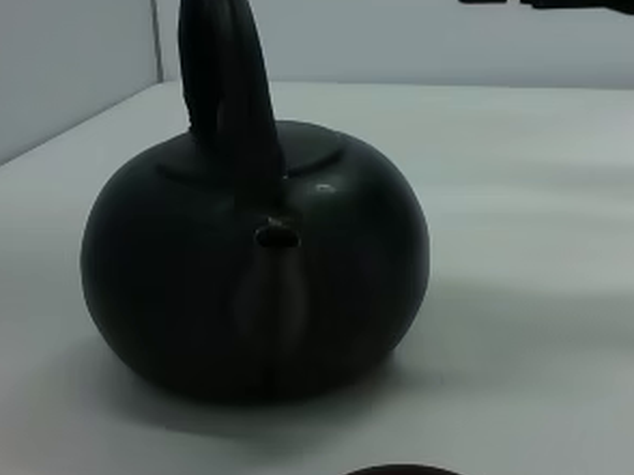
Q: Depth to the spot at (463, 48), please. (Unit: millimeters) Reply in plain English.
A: Maybe 918 millimetres.
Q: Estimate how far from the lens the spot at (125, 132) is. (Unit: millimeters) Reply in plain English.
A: Close to 861 millimetres.
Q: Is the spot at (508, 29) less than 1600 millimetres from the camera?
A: Yes
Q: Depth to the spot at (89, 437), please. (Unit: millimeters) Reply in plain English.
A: Close to 468 millimetres.
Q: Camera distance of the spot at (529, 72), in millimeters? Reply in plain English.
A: The depth is 910 millimetres.
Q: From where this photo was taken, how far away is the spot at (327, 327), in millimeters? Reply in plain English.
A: 453 millimetres or so.
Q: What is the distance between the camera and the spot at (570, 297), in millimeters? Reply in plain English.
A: That's 561 millimetres.
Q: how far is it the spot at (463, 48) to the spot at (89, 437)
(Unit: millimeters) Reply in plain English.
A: The distance is about 526 millimetres.
